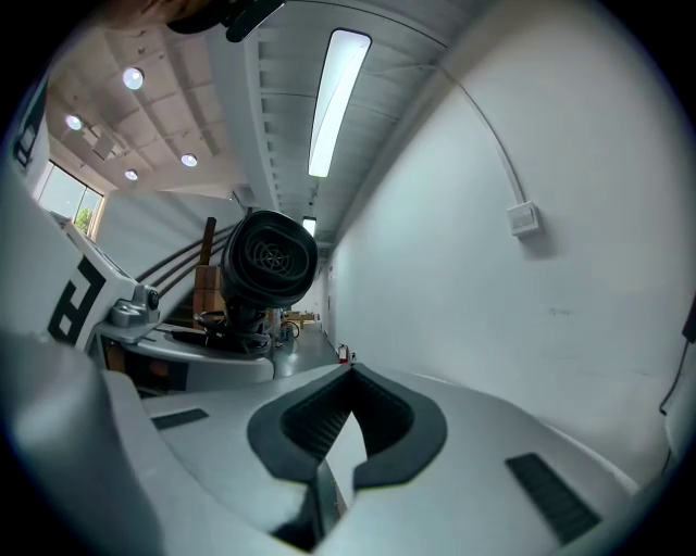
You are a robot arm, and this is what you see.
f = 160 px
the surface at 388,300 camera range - 117 centimeters
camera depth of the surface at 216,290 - 86 centimeters
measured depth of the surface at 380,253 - 136 centimeters
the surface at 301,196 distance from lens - 224 centimeters
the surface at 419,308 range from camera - 84 centimeters
